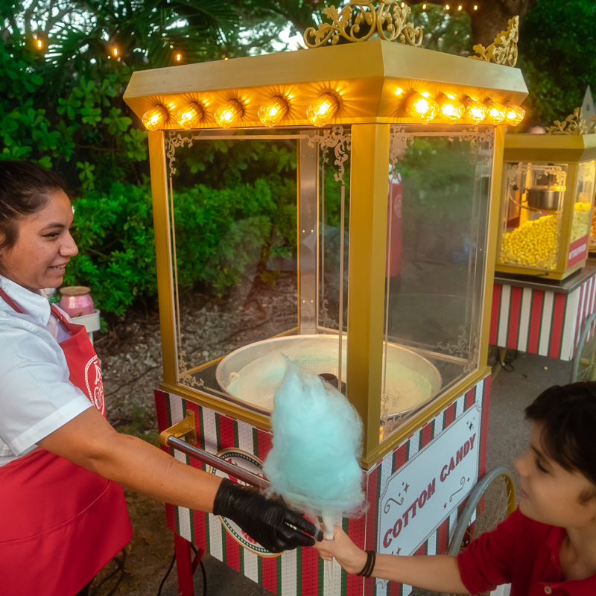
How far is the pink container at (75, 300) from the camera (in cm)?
332.6
